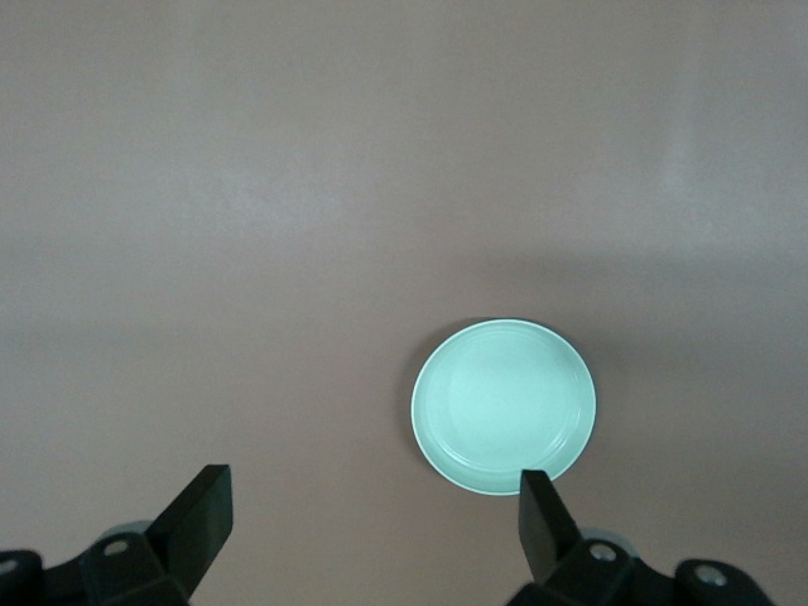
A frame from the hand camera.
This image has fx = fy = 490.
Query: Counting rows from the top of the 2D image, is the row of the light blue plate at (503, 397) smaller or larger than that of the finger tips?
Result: smaller
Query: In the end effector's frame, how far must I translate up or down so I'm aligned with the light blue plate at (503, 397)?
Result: down: 70 mm
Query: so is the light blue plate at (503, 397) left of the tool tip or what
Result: no
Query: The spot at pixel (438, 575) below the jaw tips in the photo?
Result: yes
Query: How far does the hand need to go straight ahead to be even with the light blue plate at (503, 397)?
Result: approximately 379 mm
